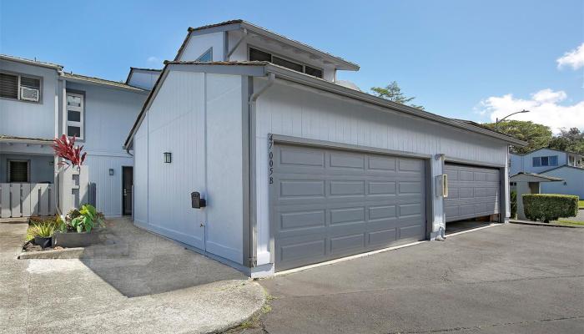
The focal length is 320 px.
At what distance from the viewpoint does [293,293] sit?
437 centimetres

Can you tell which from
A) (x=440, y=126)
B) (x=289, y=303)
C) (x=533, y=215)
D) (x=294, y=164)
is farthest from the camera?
(x=533, y=215)

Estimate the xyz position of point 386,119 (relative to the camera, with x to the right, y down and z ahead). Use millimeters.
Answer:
(2300, -1145, 7715)

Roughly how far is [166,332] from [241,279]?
1.83 m

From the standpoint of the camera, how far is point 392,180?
789 centimetres

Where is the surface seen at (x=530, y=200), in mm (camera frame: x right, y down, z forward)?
(10259, 1455, 13680)

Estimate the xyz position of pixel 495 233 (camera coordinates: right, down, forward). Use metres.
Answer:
(6.57, 2.14, 10.23)

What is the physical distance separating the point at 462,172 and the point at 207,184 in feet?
28.3

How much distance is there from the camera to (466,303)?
4.09 meters

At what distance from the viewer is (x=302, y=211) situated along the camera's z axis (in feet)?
19.1

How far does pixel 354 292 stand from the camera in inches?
176

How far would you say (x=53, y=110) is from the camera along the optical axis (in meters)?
11.9

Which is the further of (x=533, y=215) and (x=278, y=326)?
(x=533, y=215)

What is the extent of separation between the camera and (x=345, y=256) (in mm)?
6609

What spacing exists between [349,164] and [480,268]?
3.12 meters

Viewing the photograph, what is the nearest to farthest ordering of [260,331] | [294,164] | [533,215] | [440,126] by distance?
1. [260,331]
2. [294,164]
3. [440,126]
4. [533,215]

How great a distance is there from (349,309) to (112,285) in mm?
3276

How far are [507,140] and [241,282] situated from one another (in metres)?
12.5

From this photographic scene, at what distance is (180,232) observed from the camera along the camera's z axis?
24.8 feet

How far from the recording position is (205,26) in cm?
1009

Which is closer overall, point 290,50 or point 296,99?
point 296,99

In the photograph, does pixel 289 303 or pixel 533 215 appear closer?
pixel 289 303

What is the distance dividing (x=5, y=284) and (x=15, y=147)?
9.63 meters
